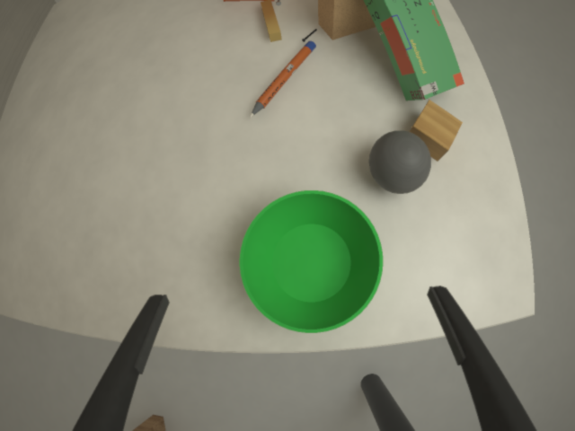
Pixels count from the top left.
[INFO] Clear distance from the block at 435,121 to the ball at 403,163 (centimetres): 1.2
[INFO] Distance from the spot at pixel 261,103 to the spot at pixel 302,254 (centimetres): 15.8
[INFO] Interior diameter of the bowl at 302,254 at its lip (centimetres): 10.4
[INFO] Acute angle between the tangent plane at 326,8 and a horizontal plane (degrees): 90
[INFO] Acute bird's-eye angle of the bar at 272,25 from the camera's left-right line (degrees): 79
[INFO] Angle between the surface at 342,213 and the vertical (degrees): 24
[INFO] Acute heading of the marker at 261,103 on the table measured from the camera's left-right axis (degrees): 56
